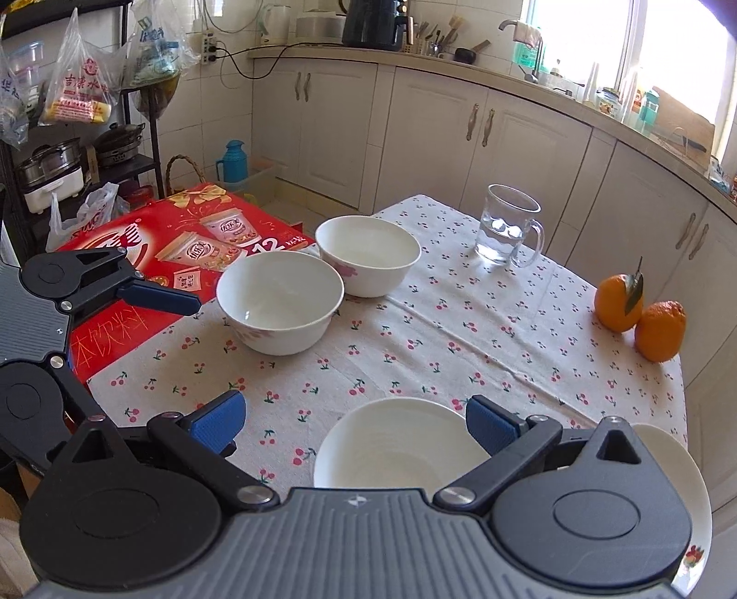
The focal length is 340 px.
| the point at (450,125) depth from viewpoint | 1053 millimetres |
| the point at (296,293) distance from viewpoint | 323 millimetres |
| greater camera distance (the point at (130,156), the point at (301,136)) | the point at (301,136) |
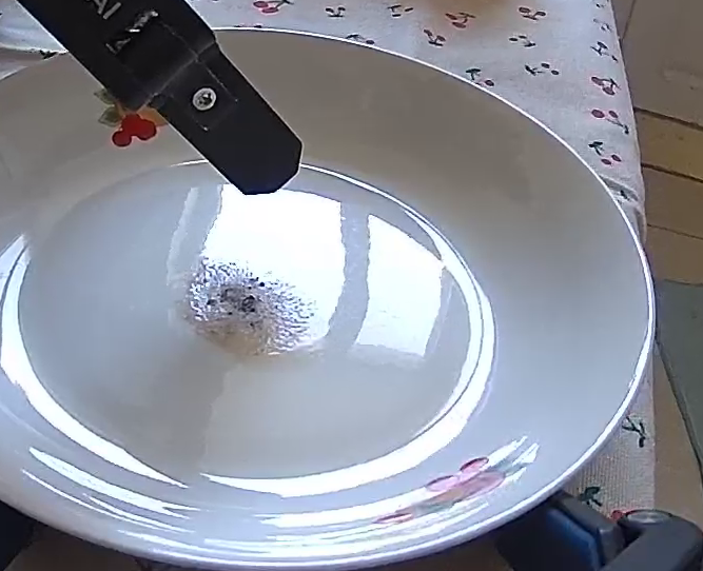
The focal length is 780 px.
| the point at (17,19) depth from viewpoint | 300 millimetres |
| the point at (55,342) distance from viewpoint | 153 millimetres |
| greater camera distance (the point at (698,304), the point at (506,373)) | the point at (698,304) |
